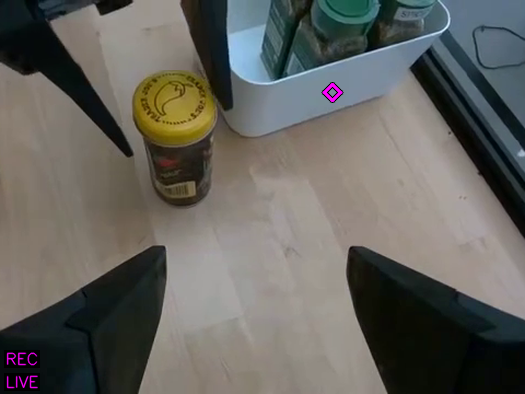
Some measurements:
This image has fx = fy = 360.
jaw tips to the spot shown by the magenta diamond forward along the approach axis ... 21.4cm.
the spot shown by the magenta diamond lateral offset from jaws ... Right by 7.9cm.
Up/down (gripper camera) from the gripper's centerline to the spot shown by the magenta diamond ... Up.
